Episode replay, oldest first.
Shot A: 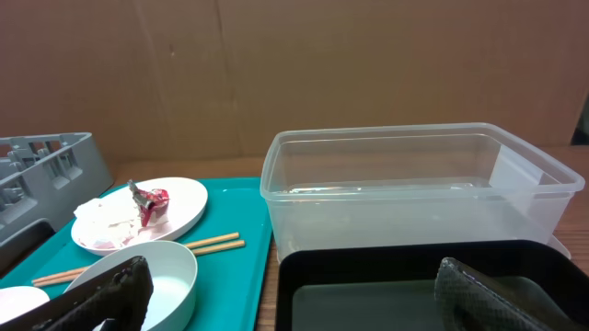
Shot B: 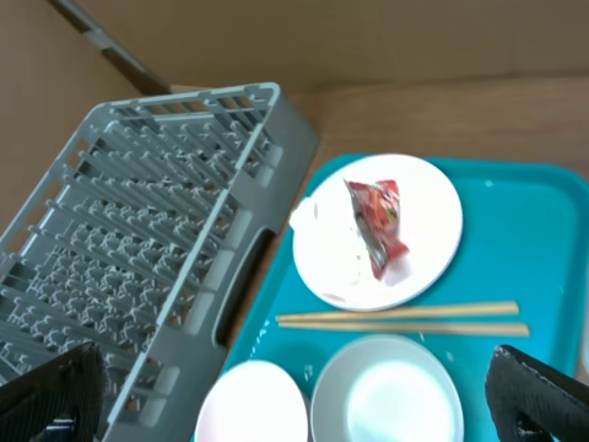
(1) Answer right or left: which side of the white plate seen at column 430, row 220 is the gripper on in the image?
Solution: left
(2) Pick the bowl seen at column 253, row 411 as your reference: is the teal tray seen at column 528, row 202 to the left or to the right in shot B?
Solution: right
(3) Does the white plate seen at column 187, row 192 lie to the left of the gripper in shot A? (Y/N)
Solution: Y
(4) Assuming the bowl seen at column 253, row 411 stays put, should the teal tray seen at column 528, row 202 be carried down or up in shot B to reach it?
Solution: down
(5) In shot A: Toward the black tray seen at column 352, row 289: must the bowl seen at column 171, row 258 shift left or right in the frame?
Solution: right
